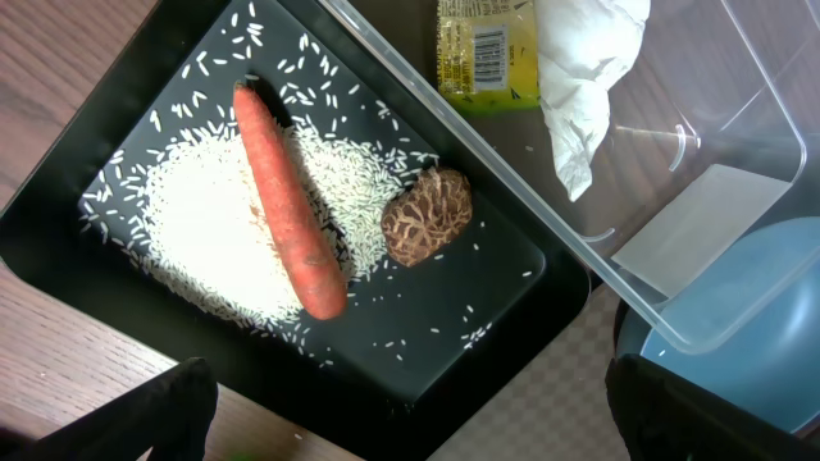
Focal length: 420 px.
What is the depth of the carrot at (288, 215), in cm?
22.5
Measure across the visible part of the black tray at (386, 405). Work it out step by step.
True span ≈ 27.4 cm
Edges: (98, 87), (500, 386)
Span in pixels = √((500 - 98)² + (386 - 87)²) = 501 px
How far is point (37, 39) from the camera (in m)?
0.199
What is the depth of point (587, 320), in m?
0.312
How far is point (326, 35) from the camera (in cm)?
21.7
